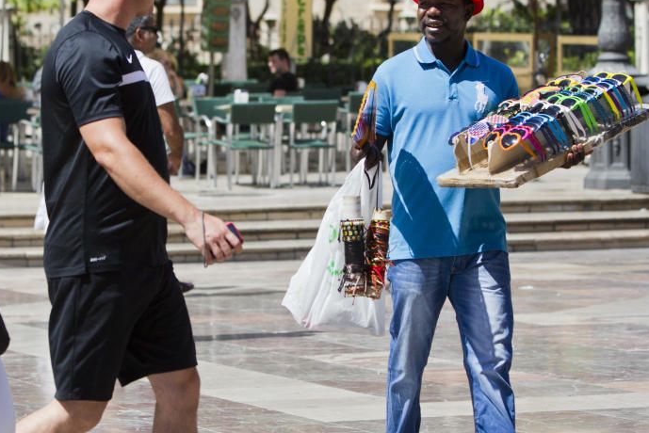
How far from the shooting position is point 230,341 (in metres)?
10.2

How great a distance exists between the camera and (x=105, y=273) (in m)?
4.90

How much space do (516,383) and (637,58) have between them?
2173 cm

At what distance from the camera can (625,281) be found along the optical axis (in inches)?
524

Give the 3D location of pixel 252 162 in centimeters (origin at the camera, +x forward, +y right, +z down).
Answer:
(2024, -84, -64)

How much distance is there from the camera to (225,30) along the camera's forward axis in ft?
82.3

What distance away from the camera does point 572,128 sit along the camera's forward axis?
5.84 m

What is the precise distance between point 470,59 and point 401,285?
824mm

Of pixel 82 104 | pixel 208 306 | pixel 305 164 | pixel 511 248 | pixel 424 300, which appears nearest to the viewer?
pixel 82 104

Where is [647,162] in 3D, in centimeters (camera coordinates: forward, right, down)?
(1781, 333, -56)

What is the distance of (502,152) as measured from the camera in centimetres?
558

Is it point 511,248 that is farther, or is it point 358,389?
point 511,248

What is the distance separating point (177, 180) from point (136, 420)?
1269 centimetres

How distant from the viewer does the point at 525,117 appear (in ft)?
18.9

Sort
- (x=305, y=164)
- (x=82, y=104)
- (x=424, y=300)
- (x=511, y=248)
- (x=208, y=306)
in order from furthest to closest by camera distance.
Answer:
(x=305, y=164) > (x=511, y=248) > (x=208, y=306) > (x=424, y=300) > (x=82, y=104)

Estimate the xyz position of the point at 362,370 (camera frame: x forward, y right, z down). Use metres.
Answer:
(9.11, 0.20, 0.82)

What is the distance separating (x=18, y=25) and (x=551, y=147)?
35.2 meters

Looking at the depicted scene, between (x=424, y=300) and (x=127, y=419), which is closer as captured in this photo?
(x=424, y=300)

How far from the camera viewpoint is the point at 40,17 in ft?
188

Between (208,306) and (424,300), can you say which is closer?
(424,300)

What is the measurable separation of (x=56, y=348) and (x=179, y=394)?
390 mm

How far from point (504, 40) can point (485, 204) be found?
2064cm

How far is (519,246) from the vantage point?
15.7m
